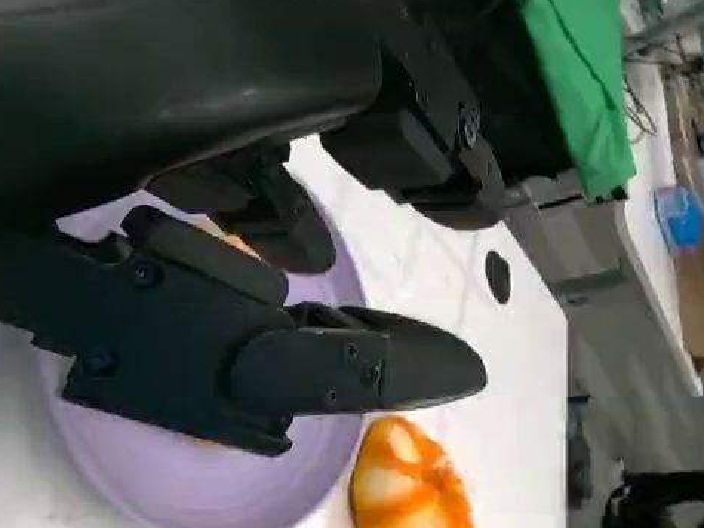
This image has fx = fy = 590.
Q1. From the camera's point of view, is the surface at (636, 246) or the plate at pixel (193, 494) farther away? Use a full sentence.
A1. Comparing the plate at pixel (193, 494) with the surface at (636, 246), the object at greater depth is the surface at (636, 246).

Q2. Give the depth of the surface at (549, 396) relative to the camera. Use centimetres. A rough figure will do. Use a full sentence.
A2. The estimated depth of the surface at (549, 396) from the camera is 66 cm.

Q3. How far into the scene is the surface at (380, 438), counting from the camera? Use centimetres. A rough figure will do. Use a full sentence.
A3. From the lens, the surface at (380, 438) is about 36 cm away.

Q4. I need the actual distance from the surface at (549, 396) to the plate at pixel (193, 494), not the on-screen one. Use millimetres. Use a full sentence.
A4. The real-world distance between the surface at (549, 396) and the plate at pixel (193, 494) is approximately 500 mm.

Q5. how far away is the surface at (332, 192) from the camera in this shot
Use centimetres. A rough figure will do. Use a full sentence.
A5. In this image, the depth of the surface at (332, 192) is roughly 42 cm.

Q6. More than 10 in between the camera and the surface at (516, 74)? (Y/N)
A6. Y

